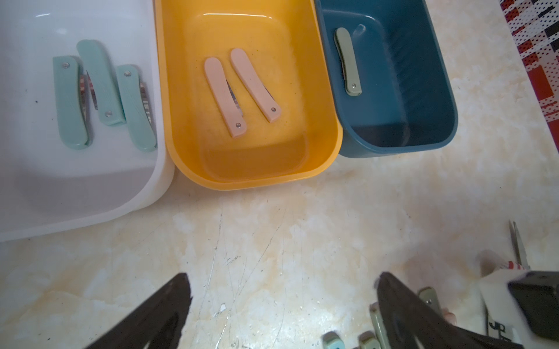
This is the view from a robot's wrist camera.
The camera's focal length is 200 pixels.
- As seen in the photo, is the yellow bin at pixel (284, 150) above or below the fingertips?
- Above
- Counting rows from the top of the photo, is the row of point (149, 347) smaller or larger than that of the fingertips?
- Larger
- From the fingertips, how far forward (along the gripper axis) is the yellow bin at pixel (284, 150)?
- Roughly 7 inches
